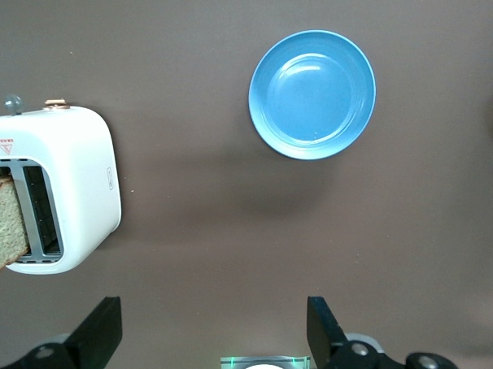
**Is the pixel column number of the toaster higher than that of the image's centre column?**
No.

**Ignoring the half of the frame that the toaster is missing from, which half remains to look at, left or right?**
Left.

